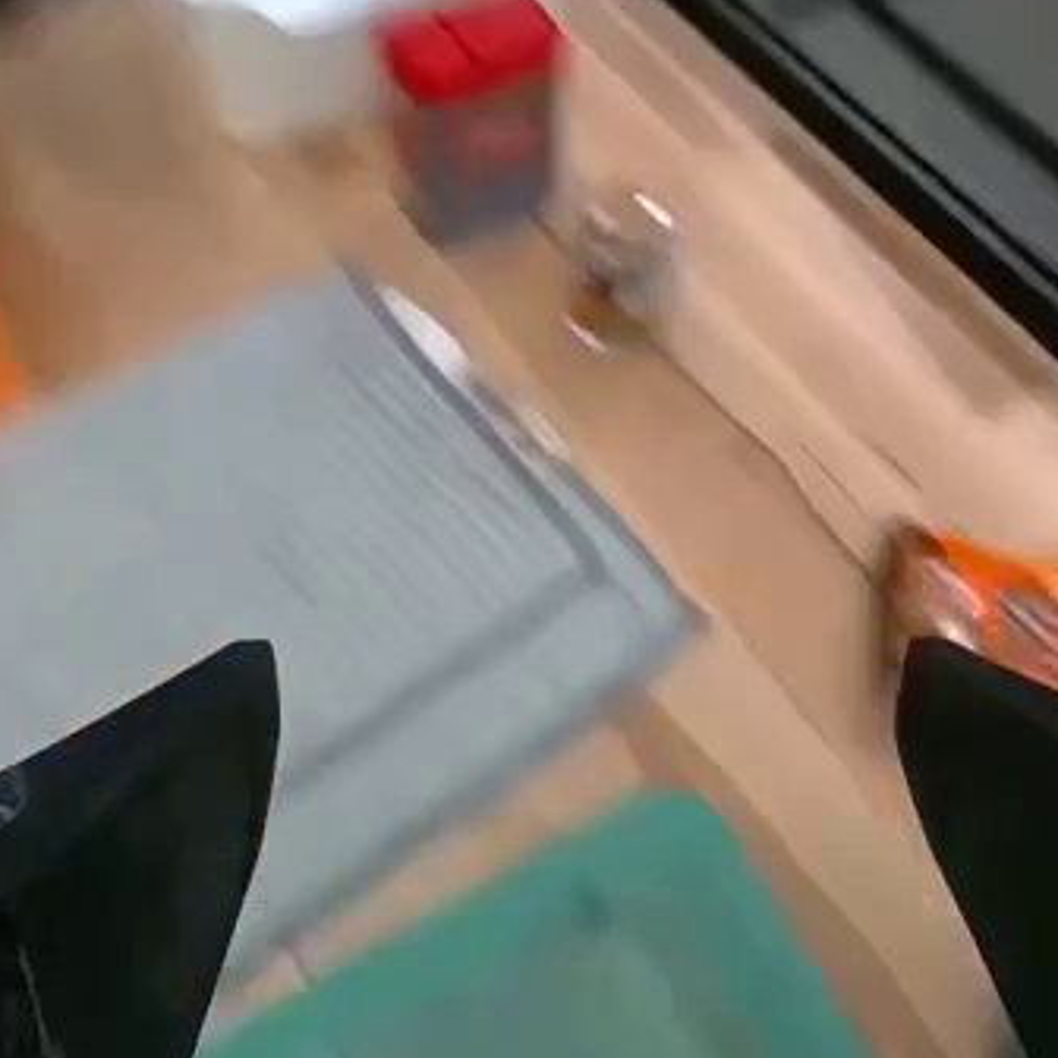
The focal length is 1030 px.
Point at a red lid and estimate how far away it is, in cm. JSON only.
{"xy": [461, 48], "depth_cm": 38.1}
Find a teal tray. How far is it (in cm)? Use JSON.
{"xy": [615, 971], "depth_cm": 30.0}
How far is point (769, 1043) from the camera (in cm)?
28.9
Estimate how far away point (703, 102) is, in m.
0.48
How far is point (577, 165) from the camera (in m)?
0.46
